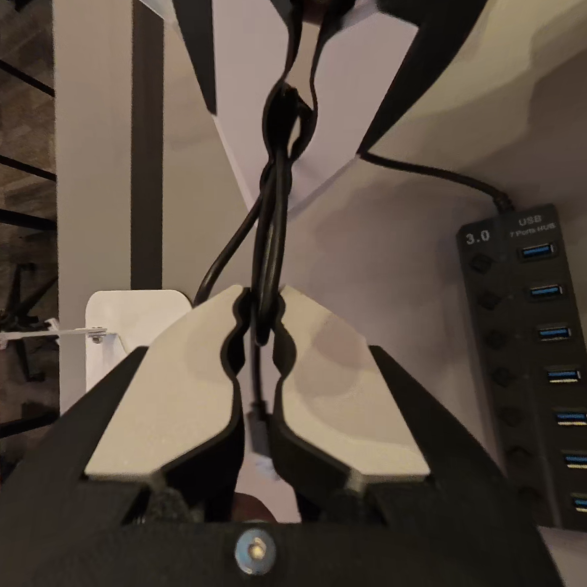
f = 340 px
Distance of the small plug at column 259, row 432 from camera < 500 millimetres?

yes

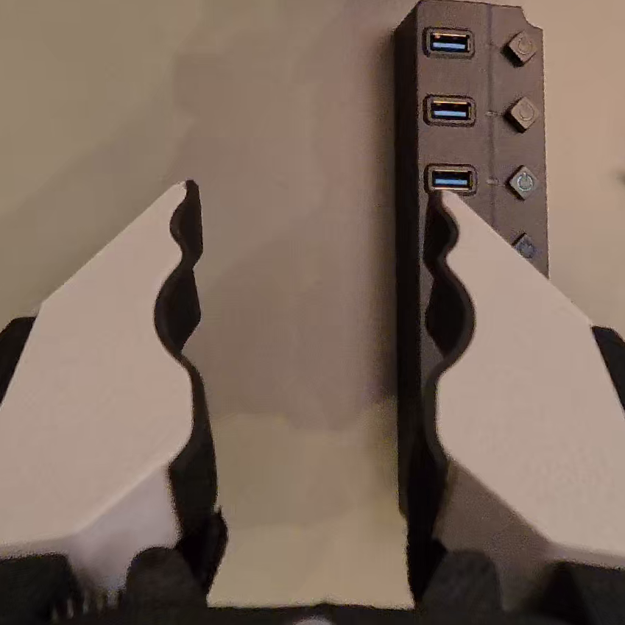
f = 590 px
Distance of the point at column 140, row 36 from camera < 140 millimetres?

no

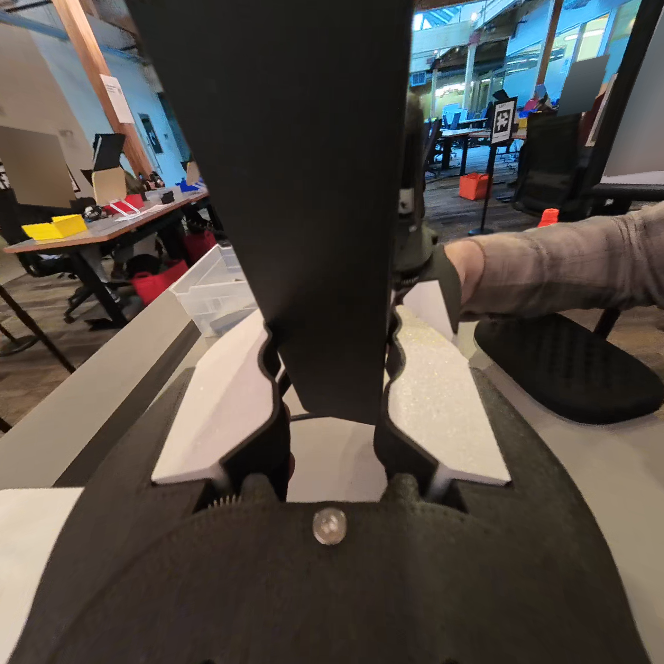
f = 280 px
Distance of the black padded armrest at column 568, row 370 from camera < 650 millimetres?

yes

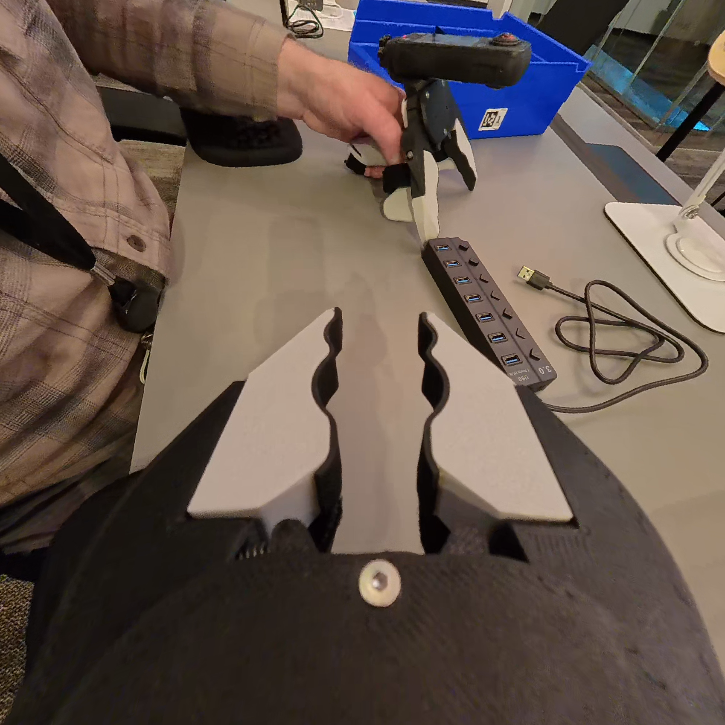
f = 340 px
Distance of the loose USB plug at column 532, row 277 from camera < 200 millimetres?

no

